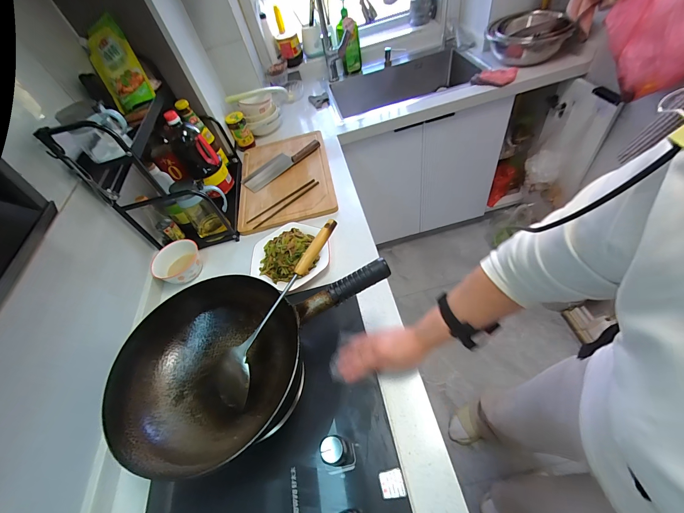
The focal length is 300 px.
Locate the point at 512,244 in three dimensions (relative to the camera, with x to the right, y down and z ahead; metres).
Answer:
(0.226, -0.016, 0.394)

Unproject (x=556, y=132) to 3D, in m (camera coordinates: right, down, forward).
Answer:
(0.881, -0.509, 1.219)

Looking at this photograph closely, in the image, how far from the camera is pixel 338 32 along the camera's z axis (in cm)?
116.8

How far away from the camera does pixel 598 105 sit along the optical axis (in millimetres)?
1037

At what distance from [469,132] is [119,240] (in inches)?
49.45

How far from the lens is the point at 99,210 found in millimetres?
672

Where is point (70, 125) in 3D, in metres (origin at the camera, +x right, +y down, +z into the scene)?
(-0.498, -0.240, 0.544)

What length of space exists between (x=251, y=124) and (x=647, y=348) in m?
1.177

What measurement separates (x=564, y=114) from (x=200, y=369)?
1526mm

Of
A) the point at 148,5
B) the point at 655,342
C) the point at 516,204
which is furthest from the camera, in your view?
the point at 516,204

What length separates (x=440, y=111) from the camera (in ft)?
3.565

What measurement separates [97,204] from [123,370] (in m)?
0.393

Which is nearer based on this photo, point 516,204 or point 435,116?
point 435,116

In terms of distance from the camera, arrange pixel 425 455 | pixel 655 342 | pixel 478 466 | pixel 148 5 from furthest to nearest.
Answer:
pixel 478 466 → pixel 148 5 → pixel 425 455 → pixel 655 342

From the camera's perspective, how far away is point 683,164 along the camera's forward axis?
168 mm

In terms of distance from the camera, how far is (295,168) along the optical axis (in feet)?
3.218

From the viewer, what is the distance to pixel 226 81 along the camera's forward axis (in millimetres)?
1121

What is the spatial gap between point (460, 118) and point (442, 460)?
1110 millimetres

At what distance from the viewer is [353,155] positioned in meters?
1.168

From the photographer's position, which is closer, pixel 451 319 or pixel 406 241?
pixel 451 319

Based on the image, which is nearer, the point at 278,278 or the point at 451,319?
the point at 451,319

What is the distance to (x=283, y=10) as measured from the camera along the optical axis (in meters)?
1.109

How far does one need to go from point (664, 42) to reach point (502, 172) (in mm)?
747
